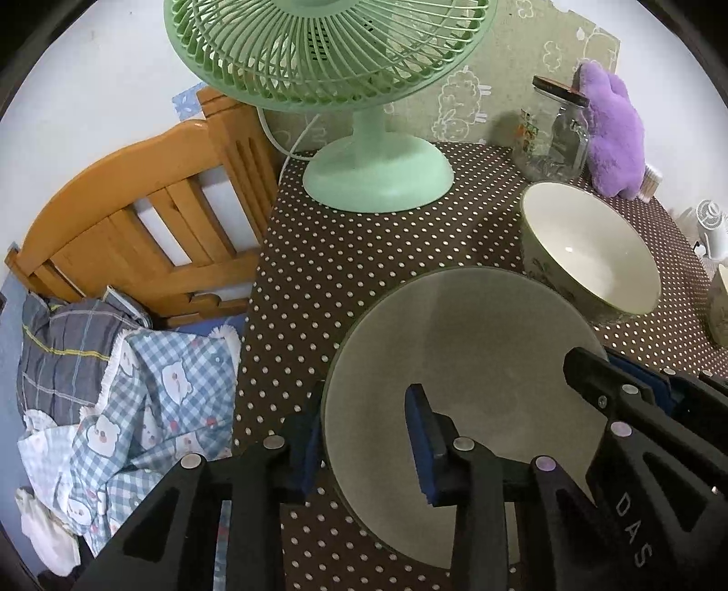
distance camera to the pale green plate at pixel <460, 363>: 5.2 inches.
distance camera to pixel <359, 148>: 10.0 inches.
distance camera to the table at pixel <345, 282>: 8.3 inches.
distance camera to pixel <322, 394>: 4.0 inches.
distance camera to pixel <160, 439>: 15.8 inches.
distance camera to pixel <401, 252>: 8.8 inches.
